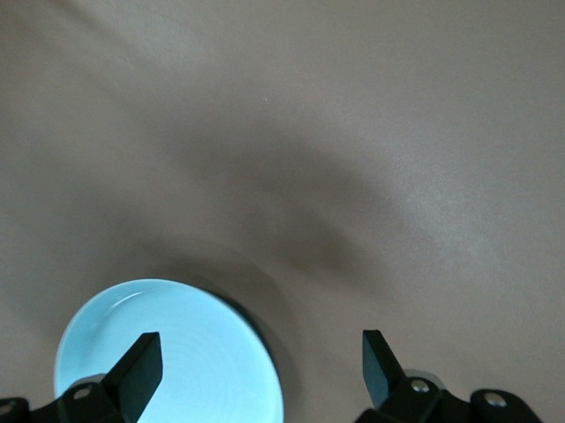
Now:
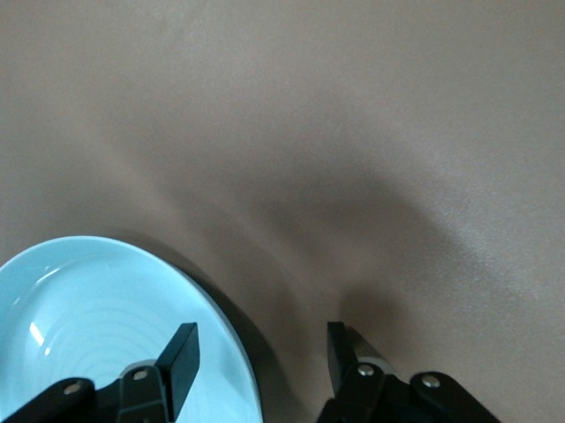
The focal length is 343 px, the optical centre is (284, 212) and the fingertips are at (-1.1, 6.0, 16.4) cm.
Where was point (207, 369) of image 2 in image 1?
[229, 359]
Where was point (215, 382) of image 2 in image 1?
[237, 369]
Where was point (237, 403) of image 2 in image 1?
[257, 383]
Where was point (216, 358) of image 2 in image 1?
[237, 348]
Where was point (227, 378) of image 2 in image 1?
[247, 364]
